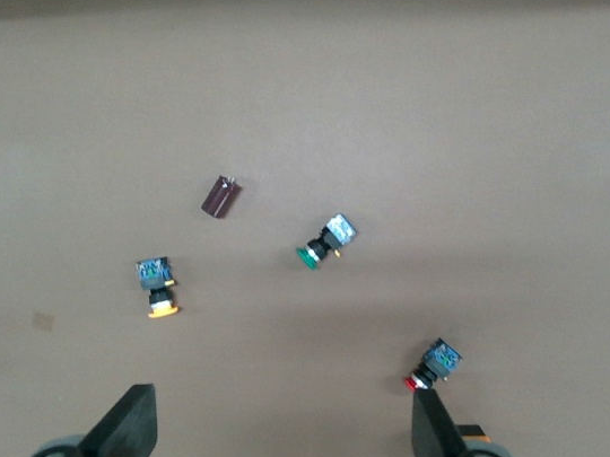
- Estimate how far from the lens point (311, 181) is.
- 23.1 inches.
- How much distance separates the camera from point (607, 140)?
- 21.8 inches.
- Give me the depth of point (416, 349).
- 23.2 inches.
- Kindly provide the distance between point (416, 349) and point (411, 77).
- 14.3 inches.
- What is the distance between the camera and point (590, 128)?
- 21.8 inches.
